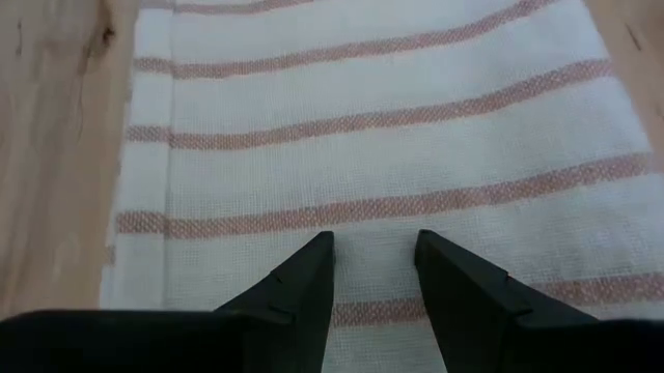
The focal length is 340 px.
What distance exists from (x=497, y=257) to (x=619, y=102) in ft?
0.246

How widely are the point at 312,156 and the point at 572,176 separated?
9.2 centimetres

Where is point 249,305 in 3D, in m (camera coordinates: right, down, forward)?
(-0.015, 0.021, 0.060)

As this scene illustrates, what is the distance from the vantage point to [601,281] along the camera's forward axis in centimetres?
10.4

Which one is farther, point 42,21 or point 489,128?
point 42,21

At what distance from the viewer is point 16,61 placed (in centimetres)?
16.4

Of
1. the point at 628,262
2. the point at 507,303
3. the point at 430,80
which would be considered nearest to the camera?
the point at 507,303

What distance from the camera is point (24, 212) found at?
137 millimetres

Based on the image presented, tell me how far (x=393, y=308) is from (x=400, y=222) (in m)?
0.029

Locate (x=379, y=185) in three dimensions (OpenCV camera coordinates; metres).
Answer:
(0.016, -0.002, 0.123)

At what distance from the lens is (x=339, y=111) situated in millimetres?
134

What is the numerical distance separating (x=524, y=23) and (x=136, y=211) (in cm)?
17.3

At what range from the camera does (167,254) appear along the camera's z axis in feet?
0.401

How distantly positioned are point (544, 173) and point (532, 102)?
0.029 meters

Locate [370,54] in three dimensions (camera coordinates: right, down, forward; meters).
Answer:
(0.015, -0.058, 0.142)

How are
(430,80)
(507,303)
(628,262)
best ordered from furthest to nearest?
(430,80) > (628,262) > (507,303)

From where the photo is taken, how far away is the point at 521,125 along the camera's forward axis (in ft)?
0.408

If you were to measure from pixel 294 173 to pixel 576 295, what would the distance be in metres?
0.102

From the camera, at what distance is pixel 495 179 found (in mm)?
119

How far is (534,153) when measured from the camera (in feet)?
0.394

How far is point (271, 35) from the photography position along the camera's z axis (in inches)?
5.94

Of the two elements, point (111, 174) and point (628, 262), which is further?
point (111, 174)

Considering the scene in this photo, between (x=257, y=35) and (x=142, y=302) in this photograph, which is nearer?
(x=142, y=302)
